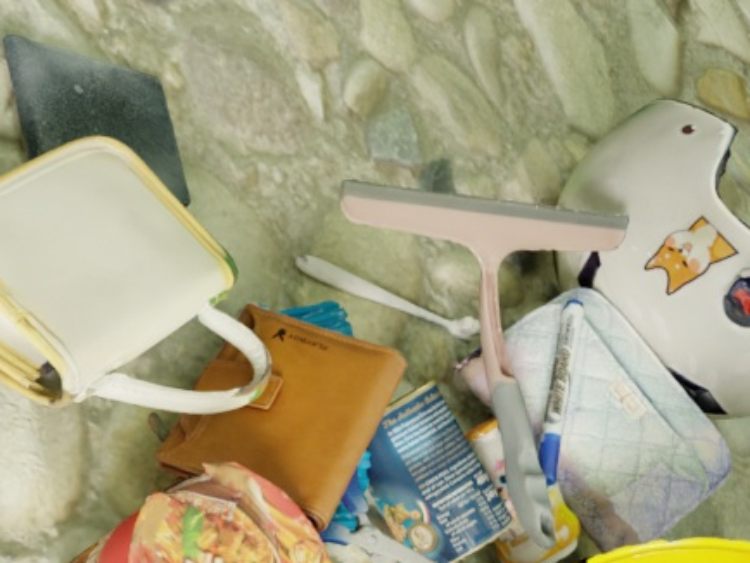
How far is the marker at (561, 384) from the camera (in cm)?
111.7
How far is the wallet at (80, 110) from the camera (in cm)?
98.1
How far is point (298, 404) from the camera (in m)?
0.906
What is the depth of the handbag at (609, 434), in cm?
117.4
